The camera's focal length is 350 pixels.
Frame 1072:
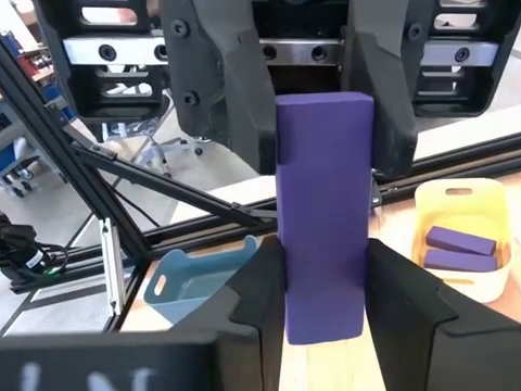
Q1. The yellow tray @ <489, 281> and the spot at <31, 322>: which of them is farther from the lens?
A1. The spot at <31, 322>.

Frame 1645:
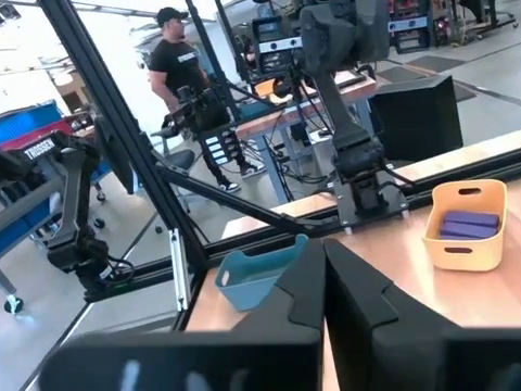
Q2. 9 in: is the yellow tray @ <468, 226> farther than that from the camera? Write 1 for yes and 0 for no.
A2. 1

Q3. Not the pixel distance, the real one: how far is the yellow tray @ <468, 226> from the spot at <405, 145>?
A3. 85.5 in.

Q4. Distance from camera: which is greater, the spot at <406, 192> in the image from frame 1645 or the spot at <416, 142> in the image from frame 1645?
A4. The spot at <416, 142> in the image from frame 1645.

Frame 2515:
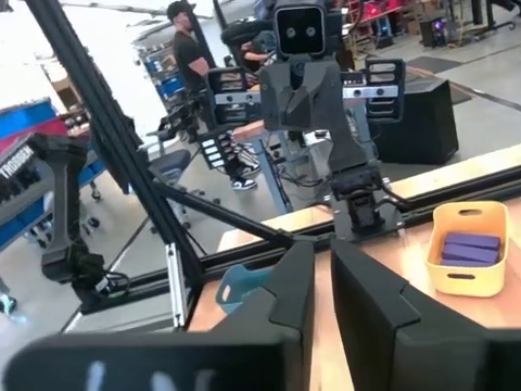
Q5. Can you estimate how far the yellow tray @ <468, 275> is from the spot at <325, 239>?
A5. 10.6 in.

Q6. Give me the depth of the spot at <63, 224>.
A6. 28.7 in.

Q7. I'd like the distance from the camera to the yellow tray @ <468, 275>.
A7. 16.5 in.

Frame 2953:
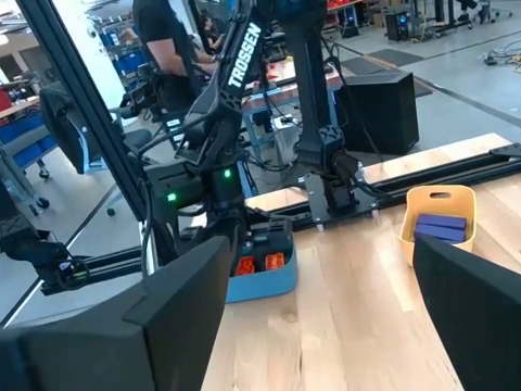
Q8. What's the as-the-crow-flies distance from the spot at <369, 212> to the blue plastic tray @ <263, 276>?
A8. 9.7 in.

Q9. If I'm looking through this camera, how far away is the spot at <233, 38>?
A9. 19.3 in.

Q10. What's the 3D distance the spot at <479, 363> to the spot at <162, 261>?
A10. 27.0 in.

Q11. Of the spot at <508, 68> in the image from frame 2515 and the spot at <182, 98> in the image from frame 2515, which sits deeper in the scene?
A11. The spot at <508, 68> in the image from frame 2515.

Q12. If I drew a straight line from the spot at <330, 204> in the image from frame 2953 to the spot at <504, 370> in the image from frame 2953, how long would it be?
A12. 24.0 in.

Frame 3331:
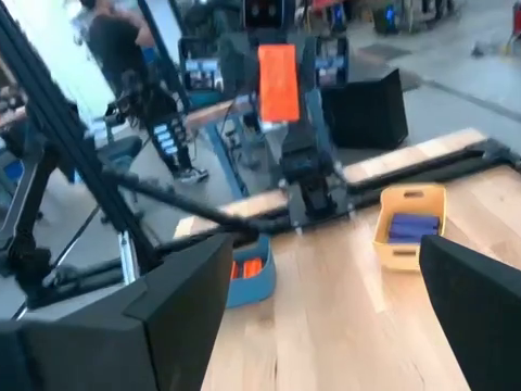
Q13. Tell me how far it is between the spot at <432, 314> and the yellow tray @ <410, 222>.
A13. 6.6 in.

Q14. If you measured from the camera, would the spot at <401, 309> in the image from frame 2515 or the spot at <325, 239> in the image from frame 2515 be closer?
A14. The spot at <401, 309> in the image from frame 2515.

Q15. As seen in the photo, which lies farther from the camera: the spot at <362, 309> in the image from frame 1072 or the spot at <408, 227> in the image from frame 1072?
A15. The spot at <408, 227> in the image from frame 1072.

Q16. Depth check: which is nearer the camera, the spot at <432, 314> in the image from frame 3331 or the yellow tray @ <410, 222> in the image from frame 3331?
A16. The spot at <432, 314> in the image from frame 3331.

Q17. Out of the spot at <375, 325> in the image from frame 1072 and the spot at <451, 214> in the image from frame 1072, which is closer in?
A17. The spot at <375, 325> in the image from frame 1072.

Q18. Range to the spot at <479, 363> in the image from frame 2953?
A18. 2.8 in.

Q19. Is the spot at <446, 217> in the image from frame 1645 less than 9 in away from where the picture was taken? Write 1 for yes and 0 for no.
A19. 0

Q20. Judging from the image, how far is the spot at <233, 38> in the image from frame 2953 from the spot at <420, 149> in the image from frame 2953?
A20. 92.9 in.

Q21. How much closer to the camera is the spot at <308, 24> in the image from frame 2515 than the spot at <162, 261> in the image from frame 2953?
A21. 15.0 in.

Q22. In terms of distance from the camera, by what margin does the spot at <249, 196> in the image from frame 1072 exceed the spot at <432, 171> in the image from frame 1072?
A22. 5.3 in.

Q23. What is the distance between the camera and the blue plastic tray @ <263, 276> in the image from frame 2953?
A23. 20.6 in.

